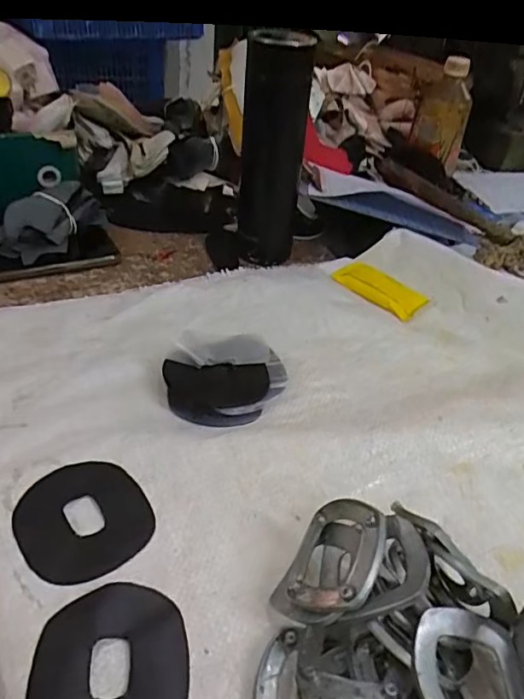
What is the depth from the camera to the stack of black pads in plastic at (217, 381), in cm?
43.3
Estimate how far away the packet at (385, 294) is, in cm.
58.4
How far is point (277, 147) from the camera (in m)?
0.540
